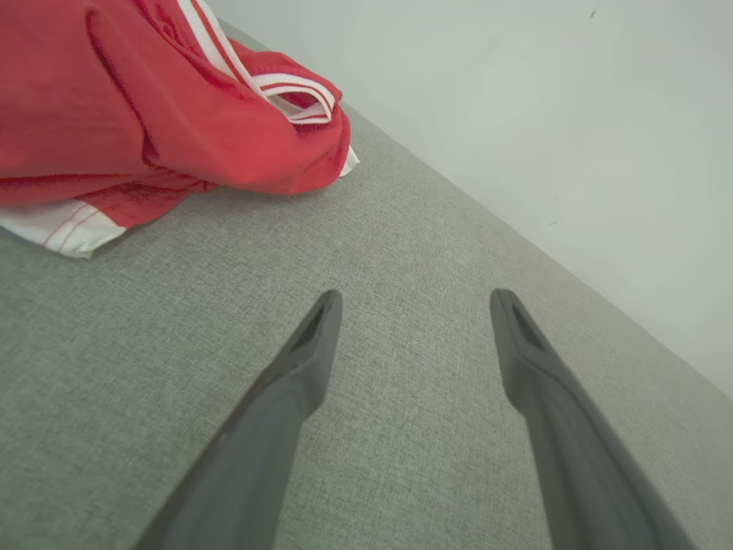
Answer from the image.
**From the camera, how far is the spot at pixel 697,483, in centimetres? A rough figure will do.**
The depth is 28 centimetres.

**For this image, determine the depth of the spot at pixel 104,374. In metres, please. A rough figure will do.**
It's about 0.15 metres away.

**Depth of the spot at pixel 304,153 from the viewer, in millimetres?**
Depth: 220 millimetres.

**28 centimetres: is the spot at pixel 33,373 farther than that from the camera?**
Nope.

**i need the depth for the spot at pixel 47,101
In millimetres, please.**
Roughly 131 millimetres from the viewpoint.

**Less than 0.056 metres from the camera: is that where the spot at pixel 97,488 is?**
Nope.

